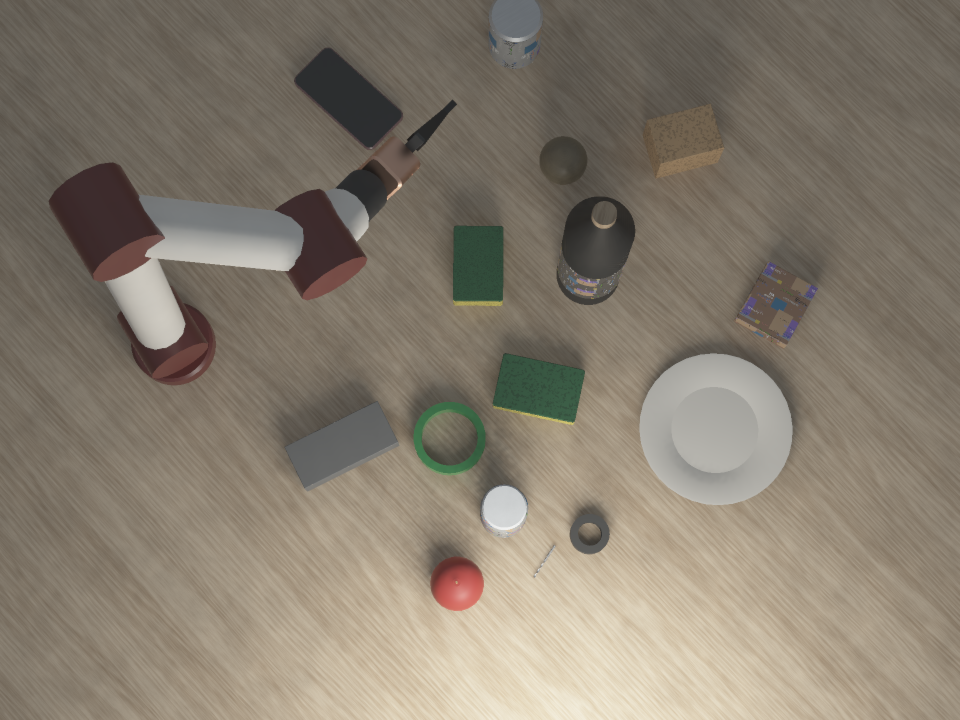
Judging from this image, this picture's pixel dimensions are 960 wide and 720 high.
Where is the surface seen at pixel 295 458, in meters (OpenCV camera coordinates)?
(-0.246, 0.131, 2.210)

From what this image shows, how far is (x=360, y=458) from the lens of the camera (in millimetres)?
2210

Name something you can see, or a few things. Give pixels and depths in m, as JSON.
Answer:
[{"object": "sponge", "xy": [478, 265], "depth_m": 2.263}, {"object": "plate", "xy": [715, 429], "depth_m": 2.250}]

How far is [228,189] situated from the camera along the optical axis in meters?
2.316

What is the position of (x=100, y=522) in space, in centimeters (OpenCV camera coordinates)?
(-51.0, 21.9, 223.1)

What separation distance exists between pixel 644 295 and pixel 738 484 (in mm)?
289

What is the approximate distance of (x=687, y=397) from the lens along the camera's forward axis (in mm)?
2258

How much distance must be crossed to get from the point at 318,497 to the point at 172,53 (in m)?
0.668

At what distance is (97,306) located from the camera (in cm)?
228.6

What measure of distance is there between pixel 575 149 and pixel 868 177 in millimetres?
418

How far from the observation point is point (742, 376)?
2256mm

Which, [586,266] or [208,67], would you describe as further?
[208,67]

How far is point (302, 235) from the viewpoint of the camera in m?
1.800

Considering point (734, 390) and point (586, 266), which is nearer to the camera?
point (586, 266)

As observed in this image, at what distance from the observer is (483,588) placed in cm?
218.3

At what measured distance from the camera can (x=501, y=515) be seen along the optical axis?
211.9 cm

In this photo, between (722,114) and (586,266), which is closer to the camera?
(586,266)

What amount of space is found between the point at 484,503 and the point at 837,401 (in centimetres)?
51.7
